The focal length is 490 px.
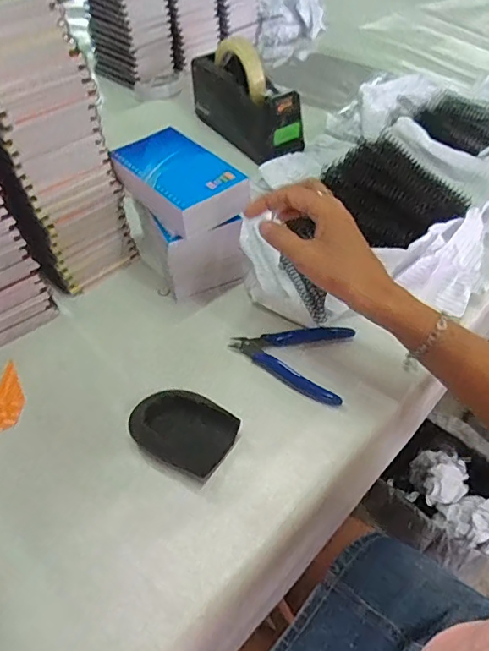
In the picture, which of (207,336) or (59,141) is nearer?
(59,141)

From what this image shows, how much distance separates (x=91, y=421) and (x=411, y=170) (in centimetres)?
46.3

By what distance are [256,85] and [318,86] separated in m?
0.222

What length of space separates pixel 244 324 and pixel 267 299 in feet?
0.119

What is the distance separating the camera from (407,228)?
1.806 ft

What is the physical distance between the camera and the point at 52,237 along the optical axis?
491 mm

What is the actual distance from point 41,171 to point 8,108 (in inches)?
2.37

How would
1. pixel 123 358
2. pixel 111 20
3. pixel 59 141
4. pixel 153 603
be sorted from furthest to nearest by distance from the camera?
1. pixel 111 20
2. pixel 123 358
3. pixel 59 141
4. pixel 153 603

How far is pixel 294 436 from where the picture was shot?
43.1 centimetres

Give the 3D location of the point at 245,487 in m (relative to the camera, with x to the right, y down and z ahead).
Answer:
(0.001, 0.134, 0.405)

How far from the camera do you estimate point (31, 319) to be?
51.2cm

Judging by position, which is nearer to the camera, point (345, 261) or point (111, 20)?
point (345, 261)

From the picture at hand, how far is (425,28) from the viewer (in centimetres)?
94.3

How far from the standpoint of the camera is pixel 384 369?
1.573ft

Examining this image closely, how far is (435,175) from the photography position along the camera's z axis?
24.57 inches

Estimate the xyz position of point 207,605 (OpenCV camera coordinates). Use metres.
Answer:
(-0.027, 0.204, 0.355)

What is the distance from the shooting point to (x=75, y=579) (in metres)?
0.362

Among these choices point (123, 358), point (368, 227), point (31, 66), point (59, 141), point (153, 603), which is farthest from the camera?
point (368, 227)

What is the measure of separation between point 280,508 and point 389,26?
3.134ft

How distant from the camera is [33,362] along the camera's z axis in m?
0.483

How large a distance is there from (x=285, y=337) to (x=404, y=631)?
0.302 m

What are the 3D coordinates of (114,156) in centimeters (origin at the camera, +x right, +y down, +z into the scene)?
(-12.9, -16.8, 48.6)
